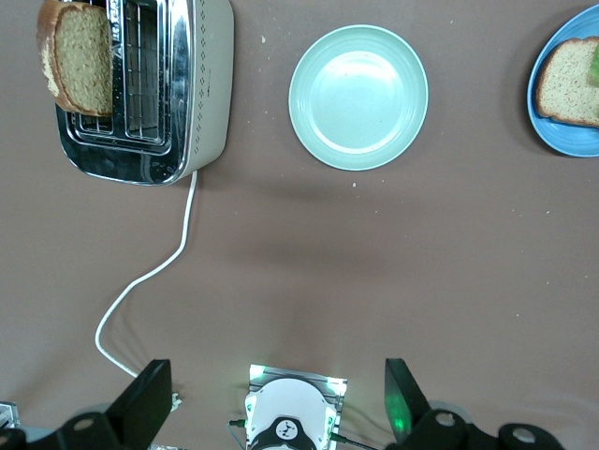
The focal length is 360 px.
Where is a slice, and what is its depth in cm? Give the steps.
Location: (73, 30)
Edges: (40, 58), (109, 58)
Span in pixels = 109 - 40 = 69 px
Real span ≈ 6.7 cm
Distance from the camera = focal length × real span / span in pixels = 360 × 6.7 / 69 = 35.0 cm
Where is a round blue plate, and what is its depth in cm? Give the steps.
Location: (358, 89)
Edges: (307, 148), (409, 46)
Span in pixels = √((409 - 307)² + (148 - 46)²) = 144 px
Real span ≈ 19.7 cm
Distance from the camera = focal length × real span / span in pixels = 360 × 19.7 / 144 = 49.2 cm
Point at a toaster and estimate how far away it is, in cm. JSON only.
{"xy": [171, 51], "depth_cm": 36.7}
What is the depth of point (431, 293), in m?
0.64
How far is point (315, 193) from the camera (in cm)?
59.4
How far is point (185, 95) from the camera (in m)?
0.38
